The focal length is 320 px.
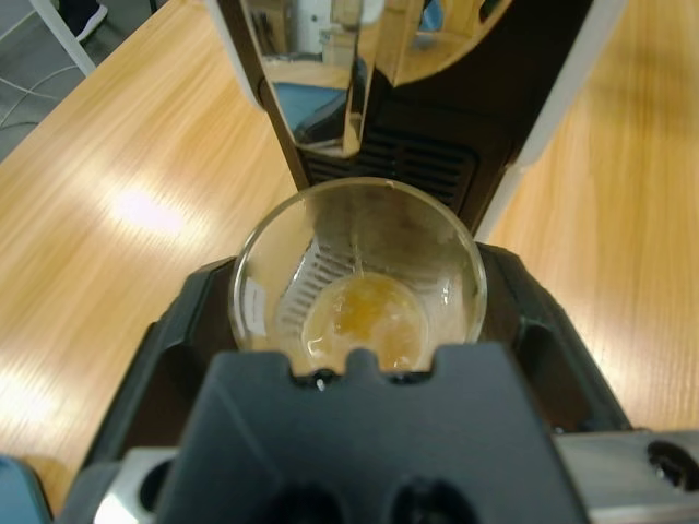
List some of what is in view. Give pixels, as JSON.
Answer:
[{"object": "cup", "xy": [360, 284]}]

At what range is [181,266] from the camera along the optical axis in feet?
0.738

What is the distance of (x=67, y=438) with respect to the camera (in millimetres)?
184

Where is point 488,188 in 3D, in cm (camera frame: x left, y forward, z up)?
(-4.6, 11.3, 3.3)

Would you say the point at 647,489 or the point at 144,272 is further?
the point at 144,272

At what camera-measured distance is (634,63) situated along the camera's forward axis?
275 millimetres

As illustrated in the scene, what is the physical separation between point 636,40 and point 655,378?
0.314 metres

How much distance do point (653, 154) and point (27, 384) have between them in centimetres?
45.7

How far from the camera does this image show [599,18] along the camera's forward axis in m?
0.062

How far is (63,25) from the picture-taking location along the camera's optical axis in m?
1.051

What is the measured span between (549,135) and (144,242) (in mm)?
254

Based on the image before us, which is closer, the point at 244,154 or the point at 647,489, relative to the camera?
the point at 647,489

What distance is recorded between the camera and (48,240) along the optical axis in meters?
0.243

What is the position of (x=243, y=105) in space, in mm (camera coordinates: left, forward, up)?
(101, 288, 158)

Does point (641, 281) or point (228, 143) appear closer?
point (641, 281)

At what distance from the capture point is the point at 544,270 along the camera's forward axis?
20.5 centimetres

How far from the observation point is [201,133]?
27.8cm

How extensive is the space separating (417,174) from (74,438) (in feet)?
0.772
